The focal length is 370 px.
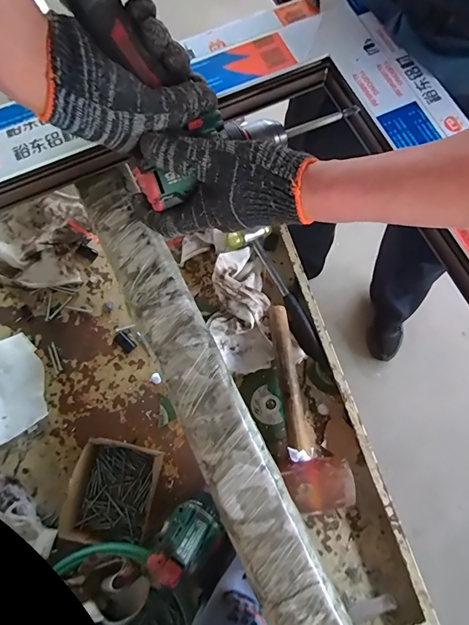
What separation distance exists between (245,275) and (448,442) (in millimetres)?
927

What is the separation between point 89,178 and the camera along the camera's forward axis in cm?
40.1

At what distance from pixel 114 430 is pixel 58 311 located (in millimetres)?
215

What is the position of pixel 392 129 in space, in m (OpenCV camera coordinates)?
(0.147, -0.170, 0.344)

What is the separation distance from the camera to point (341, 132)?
120.9 cm

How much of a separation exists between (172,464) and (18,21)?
51.6cm

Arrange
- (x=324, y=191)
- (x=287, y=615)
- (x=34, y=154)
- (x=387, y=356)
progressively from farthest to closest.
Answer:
(x=387, y=356)
(x=34, y=154)
(x=287, y=615)
(x=324, y=191)

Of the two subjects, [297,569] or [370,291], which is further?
[370,291]

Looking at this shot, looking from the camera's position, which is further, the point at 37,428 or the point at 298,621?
the point at 37,428

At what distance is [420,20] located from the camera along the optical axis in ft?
1.069

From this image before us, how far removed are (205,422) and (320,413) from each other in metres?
0.281

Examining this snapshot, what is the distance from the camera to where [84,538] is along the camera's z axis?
1.615 feet

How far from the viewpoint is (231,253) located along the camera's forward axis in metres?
0.594

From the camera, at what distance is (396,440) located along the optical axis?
1151mm

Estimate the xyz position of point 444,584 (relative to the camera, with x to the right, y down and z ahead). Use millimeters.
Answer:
(568, 737, 1001)

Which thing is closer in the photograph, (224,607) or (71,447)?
(224,607)

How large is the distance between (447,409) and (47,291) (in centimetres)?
114.8

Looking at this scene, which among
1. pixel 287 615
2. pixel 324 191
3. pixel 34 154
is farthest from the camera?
pixel 34 154

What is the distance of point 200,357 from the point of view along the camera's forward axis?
352mm

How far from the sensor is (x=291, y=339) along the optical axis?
0.568m

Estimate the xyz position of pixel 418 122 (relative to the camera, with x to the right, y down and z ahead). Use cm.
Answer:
(17.2, -17.7, 34.4)

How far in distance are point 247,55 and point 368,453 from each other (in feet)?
1.662

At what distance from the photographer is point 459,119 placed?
34.3cm
